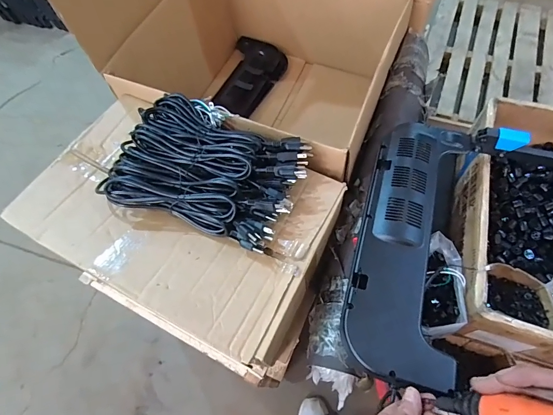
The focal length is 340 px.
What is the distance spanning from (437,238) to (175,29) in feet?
2.79

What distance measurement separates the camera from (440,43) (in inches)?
78.67

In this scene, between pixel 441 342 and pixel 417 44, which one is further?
pixel 417 44

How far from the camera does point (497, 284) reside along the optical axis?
703 mm

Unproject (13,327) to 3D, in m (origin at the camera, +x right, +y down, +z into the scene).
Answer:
(-0.997, 0.456, 1.311)

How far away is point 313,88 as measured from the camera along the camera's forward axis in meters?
1.05

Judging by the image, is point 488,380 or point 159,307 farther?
point 159,307

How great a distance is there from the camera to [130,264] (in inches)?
22.91

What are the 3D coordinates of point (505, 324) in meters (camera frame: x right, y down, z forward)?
(0.380, 0.195, 0.543)

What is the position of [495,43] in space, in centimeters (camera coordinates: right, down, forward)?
(133.0, -99.4, 198.6)

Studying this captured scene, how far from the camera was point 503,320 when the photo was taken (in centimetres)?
54.1

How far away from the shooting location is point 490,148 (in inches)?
25.72

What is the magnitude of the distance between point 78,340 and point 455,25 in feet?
8.70

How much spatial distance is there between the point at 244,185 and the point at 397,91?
45.4 cm

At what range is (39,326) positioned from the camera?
1329mm

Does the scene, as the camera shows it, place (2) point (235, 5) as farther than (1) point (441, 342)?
Yes

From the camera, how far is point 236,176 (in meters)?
0.59

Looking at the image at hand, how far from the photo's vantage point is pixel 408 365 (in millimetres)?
474

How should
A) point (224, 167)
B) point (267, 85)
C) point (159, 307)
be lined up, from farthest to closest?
point (267, 85)
point (224, 167)
point (159, 307)

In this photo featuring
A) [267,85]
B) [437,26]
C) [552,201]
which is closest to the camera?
[552,201]

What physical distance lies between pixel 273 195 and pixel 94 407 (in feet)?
4.06

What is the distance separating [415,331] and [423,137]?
0.37m

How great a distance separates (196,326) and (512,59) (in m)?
2.26
